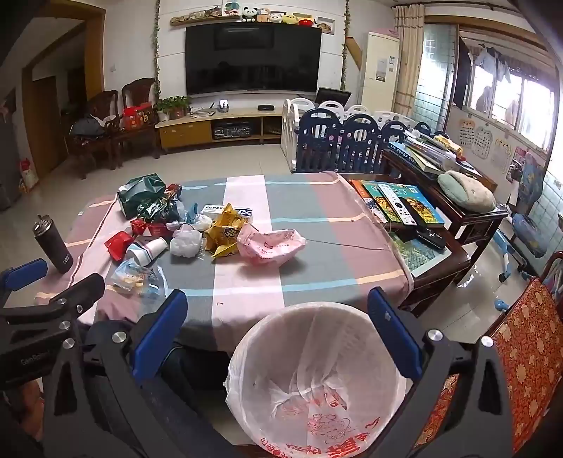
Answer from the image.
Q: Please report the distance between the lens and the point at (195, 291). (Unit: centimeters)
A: About 38.7 centimeters
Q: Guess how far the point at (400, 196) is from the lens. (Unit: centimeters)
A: About 66.3 centimeters
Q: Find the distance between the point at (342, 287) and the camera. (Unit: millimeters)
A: About 410 millimeters
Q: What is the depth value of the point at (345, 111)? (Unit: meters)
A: About 2.351 meters
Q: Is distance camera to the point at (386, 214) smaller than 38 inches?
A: Yep
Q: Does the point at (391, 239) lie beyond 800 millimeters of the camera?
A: Nope
